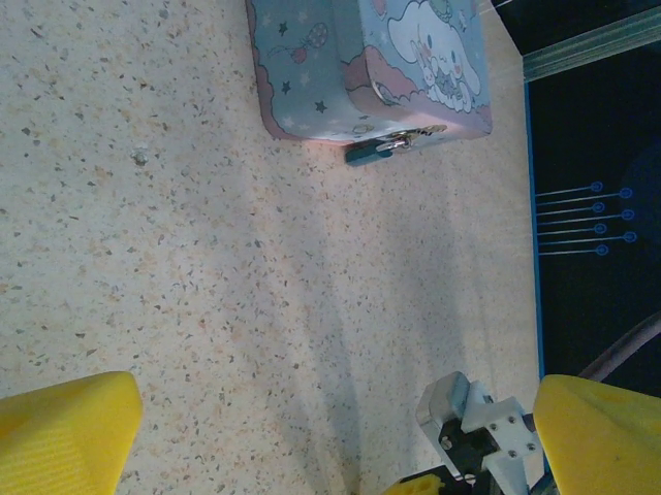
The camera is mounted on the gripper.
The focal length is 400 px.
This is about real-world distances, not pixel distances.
How long would a straight line from the spot at (191,294) to the spot at (564,429) be?
Somewhere around 0.153 meters.
Does the spot at (61,197) lie beyond 0.22 meters of the camera?
no
Checking: how far is the spot at (102,281) from the spot at (61,197)?
I get 0.035 meters.
quick check: the spot at (102,281) or the spot at (191,294) closer to cam?
It's the spot at (102,281).
I'd like the distance from the camera to the spot at (564,429).
About 0.082 meters.
Is the spot at (324,223) further back in the scene than the spot at (88,18)?
yes
How far does the spot at (332,187) lie from the point of view of this shot?
The spot at (332,187) sits about 0.271 meters away.
